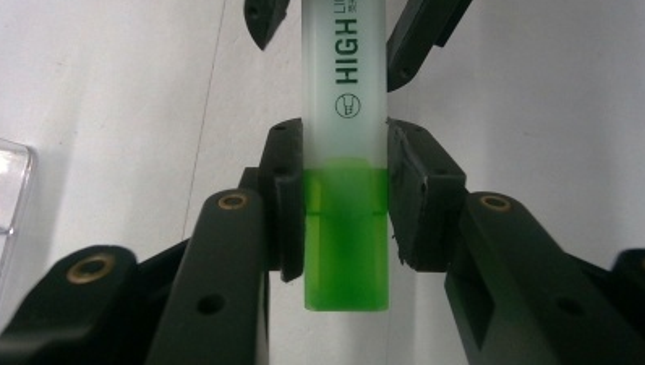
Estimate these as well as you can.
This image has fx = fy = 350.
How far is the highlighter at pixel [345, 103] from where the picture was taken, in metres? It's 0.089 metres away.
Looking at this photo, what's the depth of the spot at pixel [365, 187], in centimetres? The spot at pixel [365, 187] sits about 8.9 centimetres away.
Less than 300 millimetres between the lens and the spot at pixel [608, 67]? yes
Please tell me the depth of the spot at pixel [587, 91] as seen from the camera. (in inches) Around 5.6 inches.
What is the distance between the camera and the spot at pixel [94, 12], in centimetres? That's 18.7 centimetres.
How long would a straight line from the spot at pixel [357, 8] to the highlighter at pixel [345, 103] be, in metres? Best guess: 0.025 metres.
